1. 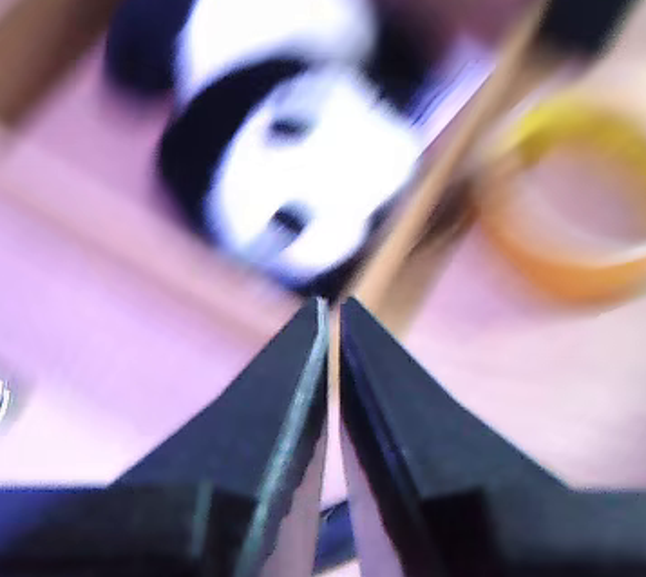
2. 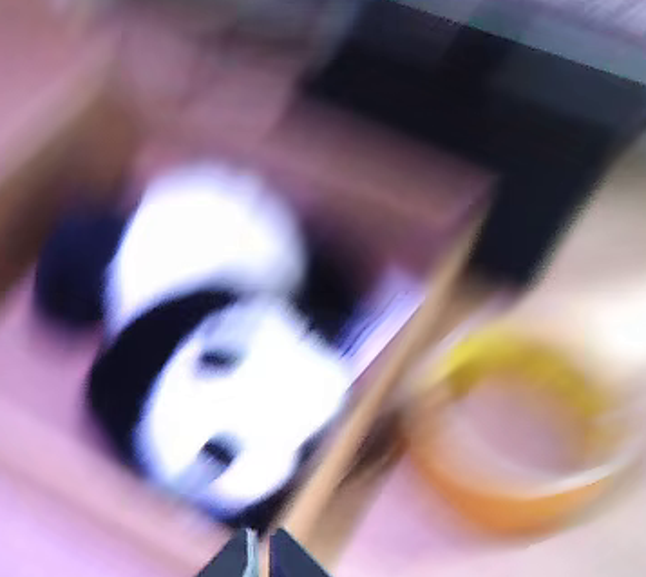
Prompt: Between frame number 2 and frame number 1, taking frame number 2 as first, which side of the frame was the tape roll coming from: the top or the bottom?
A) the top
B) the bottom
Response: B

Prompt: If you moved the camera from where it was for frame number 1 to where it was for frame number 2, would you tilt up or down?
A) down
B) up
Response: B

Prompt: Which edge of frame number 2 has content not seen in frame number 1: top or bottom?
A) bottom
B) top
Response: B

